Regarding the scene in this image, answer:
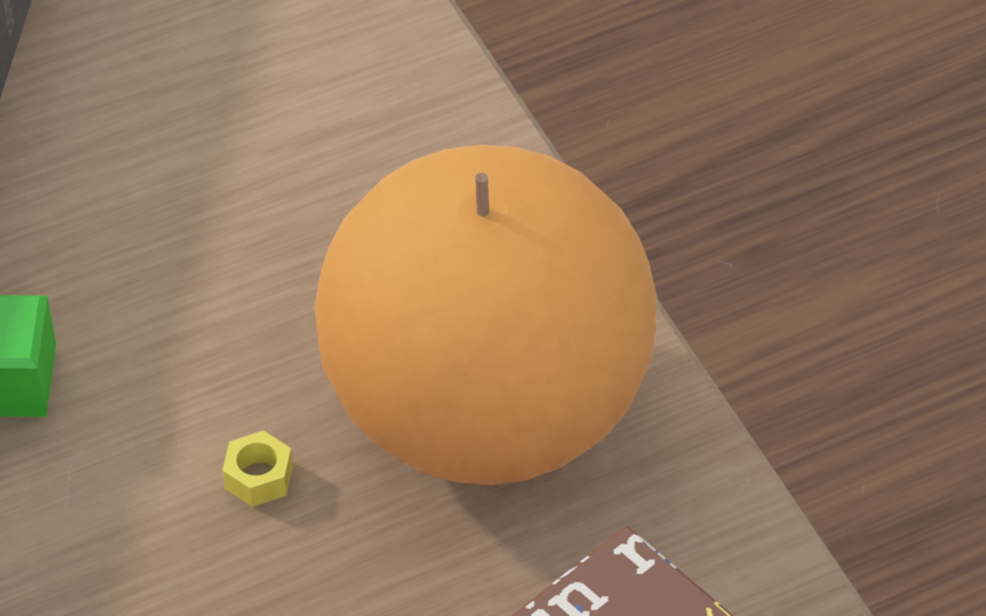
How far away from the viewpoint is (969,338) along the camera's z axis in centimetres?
161.8

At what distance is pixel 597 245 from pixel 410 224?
0.037m

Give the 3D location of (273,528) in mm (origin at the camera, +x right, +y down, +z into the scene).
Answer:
(-45, 45, 725)

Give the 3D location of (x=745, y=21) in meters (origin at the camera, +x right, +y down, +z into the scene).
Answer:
(0.124, -0.140, 1.746)

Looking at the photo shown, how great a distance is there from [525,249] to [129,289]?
114 millimetres

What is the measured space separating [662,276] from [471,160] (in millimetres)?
942

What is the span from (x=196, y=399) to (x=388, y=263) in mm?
74

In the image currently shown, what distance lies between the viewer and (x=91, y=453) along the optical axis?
2.421ft

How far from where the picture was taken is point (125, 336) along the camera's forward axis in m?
0.757

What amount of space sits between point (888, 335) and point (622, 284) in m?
0.935

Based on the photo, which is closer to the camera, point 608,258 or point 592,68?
point 608,258

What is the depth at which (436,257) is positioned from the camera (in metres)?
0.689

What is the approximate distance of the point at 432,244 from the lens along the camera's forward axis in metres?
0.691

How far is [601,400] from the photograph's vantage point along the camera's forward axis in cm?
69.9

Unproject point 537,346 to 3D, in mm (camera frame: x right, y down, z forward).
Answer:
(9, 7, 686)

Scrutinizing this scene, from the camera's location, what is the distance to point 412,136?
2.598 feet

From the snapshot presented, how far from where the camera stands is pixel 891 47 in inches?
68.25

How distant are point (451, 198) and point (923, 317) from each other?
0.952 meters

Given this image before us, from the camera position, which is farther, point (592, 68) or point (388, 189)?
point (592, 68)

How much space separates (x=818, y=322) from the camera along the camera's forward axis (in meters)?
1.626
